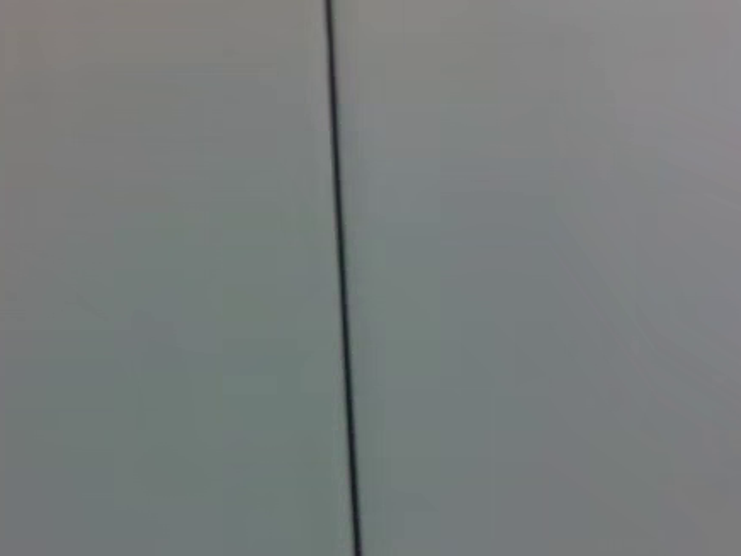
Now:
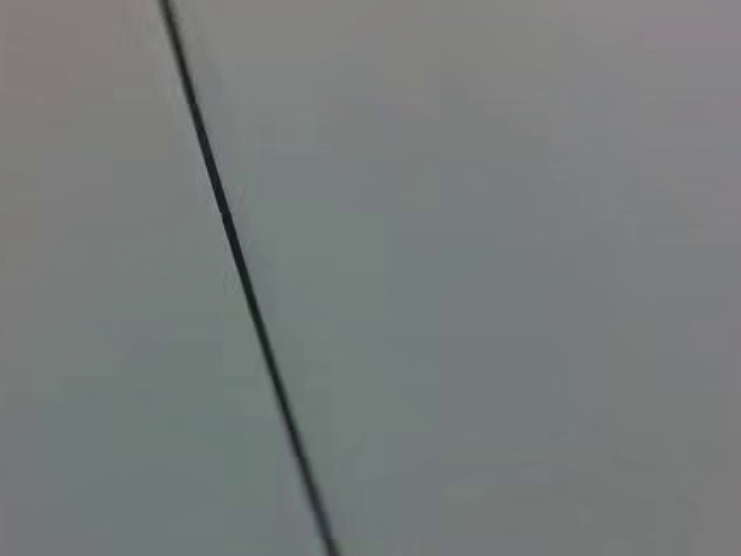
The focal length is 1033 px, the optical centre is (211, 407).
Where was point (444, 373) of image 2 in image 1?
[480, 387]
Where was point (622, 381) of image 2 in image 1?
[613, 426]
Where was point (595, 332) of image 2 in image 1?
[602, 385]
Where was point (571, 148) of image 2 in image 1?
[619, 245]
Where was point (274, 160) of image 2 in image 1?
[393, 200]
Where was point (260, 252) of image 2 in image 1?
[365, 265]
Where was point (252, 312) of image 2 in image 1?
[347, 307]
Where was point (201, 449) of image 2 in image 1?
[283, 399]
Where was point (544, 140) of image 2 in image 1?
[600, 234]
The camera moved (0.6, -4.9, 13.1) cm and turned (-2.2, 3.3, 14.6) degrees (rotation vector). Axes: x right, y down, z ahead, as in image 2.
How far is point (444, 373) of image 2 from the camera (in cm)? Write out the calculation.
Match in image 1: (480, 387)
Lens distortion: small
Corrected for the turn = (480, 387) rotated by (2.2, -3.3, -14.6) degrees = (400, 289)
Shift in y = 289 − 373 = -84 px
Pixels from centre = 289 − 407 = -118 px
Depth = (focal length × move down − pixels from centre × move ahead) ÷ shift = (1033 × (-4.9) − (-118) × 13.1) ÷ (-84) = (-5061.7 − (-1545.8)) ÷ (-84) = -3515.9 ÷ (-84) = 41.9 cm
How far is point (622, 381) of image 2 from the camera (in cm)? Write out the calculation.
Match in image 1: (613, 426)
Lens distortion: small
Corrected for the turn = (613, 426) rotated by (2.2, -3.3, -14.6) degrees = (534, 294)
Shift in x = 534 − 622 = -88 px
Pixels from centre = 534 − 211 = 323 px
Depth = (focal length × move right − pixels from centre × move ahead) ÷ shift = (1033 × 0.6 − 323 × 13.1) ÷ (-88) = (619.8 − 4231.3) ÷ (-88) = -3611.5 ÷ (-88) = 41.0 cm
